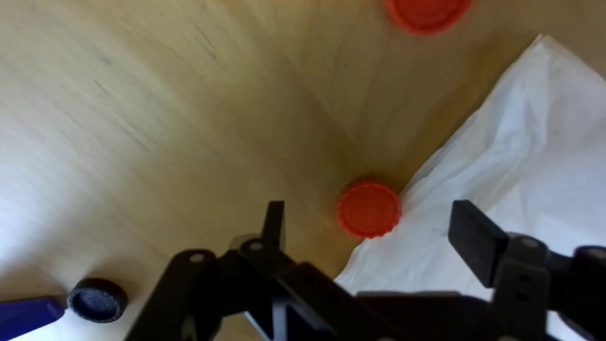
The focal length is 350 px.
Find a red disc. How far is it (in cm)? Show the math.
Position in the image: (369, 208)
Edges: (339, 194), (397, 223)
Size in the image = √((397 - 339)² + (223 - 194)²) = 65 px
True size ≈ 3.3 cm
Distance from the camera = focal length × true size / size in the image = 350 × 3.3 / 65 = 17.8 cm
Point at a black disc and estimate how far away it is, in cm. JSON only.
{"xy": [97, 300], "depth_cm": 20.6}
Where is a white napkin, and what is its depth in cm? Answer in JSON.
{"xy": [544, 165], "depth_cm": 16.8}
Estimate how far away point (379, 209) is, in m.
0.174
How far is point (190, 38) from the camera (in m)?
0.138
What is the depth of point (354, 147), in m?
0.164
